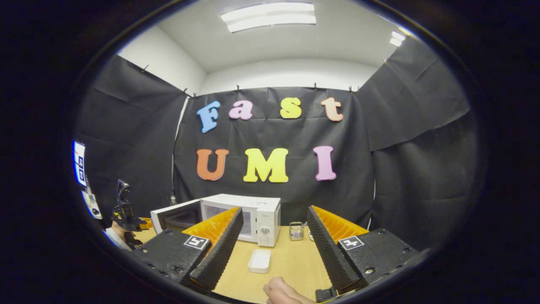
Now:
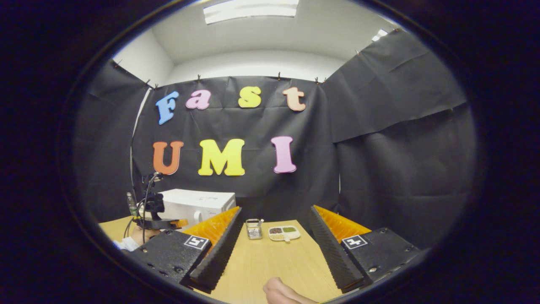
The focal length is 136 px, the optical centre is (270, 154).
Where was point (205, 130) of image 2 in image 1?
[249, 140]
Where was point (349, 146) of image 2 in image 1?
[384, 154]
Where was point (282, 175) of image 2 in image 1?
[322, 182]
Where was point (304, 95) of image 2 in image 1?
[341, 105]
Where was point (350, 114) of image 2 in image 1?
[383, 123]
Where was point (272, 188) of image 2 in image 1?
[313, 194]
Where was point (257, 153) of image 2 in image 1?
[300, 161]
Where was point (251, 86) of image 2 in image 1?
[290, 97]
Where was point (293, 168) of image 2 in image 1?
[333, 175]
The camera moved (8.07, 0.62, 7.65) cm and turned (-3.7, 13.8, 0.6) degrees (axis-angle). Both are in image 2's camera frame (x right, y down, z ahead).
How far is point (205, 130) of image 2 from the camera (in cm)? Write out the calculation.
In image 1: (249, 140)
Lens distortion: too large to triangulate
Depth by eye ≈ 99.4 cm
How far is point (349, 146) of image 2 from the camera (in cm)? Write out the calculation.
In image 1: (384, 154)
Lens distortion: too large to triangulate
Depth by eye ≈ 92.0 cm
